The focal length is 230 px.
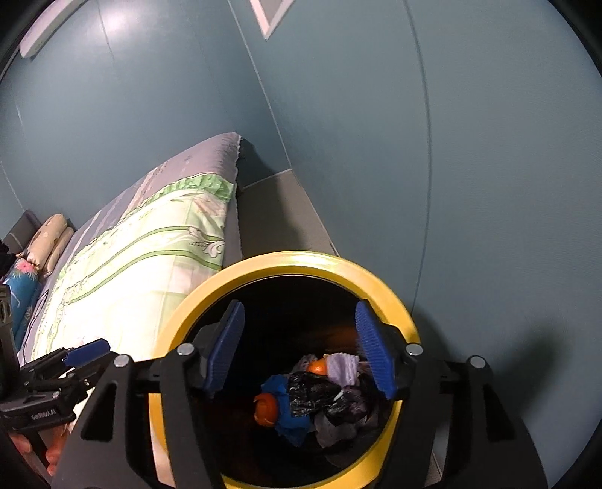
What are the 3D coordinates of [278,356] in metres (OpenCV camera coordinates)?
(-0.038, 0.191, 0.362)

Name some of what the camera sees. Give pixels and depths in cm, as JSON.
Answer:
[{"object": "bed", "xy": [142, 256], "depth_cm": 40.2}, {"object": "yellow-rimmed trash bin", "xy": [263, 268], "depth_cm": 26.6}]

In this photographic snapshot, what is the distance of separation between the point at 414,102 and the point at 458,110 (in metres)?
0.053

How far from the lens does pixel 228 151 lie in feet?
3.681

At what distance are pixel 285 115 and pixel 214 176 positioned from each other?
425mm

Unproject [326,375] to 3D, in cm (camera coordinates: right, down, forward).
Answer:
(3.7, 19.5, 30.6)

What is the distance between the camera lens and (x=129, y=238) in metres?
0.503

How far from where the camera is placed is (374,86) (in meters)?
0.196

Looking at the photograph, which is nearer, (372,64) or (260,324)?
(372,64)

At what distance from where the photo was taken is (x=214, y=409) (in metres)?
0.237

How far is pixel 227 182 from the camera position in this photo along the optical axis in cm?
79.7

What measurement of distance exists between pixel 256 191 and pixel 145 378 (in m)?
1.626

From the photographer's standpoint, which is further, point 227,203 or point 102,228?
point 102,228

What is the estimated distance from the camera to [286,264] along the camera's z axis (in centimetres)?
26.1

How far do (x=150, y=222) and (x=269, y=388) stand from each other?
1.584 ft

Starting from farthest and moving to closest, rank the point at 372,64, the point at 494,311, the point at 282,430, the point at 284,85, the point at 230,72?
1. the point at 230,72
2. the point at 284,85
3. the point at 282,430
4. the point at 372,64
5. the point at 494,311

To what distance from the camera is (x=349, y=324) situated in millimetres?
272

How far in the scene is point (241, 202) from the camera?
5.136ft
